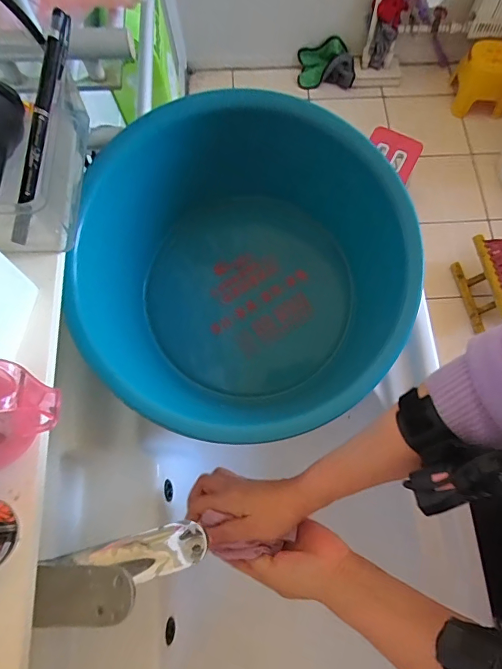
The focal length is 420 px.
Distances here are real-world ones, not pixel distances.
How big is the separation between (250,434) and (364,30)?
2096mm

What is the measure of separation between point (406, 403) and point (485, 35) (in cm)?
238.0

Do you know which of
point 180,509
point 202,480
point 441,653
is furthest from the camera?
point 180,509

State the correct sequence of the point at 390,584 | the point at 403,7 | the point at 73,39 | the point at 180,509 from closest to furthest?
the point at 390,584 → the point at 73,39 → the point at 180,509 → the point at 403,7

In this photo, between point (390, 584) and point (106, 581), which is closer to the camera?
point (106, 581)

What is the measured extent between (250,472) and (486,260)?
125.5 cm

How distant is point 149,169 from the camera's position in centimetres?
52.6

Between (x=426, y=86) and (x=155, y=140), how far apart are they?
2.057m

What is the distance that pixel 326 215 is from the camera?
0.579 m

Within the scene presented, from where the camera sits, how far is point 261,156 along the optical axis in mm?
548

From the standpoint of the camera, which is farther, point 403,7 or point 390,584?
point 403,7

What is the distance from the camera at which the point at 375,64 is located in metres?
1.949

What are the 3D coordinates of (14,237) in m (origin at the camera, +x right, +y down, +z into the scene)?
(-0.171, -0.067, 0.331)

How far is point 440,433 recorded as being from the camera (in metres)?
0.322

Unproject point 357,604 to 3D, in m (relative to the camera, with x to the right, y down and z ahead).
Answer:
(0.098, 0.245, 0.344)

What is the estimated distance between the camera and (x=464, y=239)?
5.459 feet

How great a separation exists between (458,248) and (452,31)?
0.993 m

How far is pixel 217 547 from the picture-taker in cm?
41.3

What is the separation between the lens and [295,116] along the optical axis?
0.485m

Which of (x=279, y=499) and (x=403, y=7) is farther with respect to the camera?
(x=403, y=7)

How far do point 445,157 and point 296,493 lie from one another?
1.982 m

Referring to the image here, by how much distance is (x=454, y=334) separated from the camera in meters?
1.458

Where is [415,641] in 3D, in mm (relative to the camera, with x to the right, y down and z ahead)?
(139, 257, 311)
